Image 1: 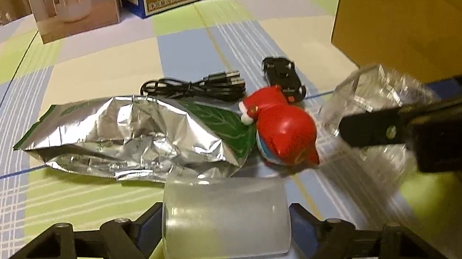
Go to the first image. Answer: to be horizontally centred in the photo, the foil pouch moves right.
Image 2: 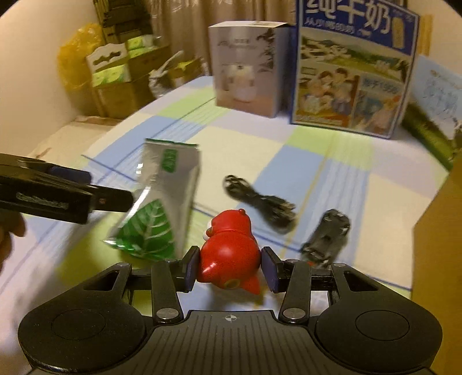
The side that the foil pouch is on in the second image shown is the left.
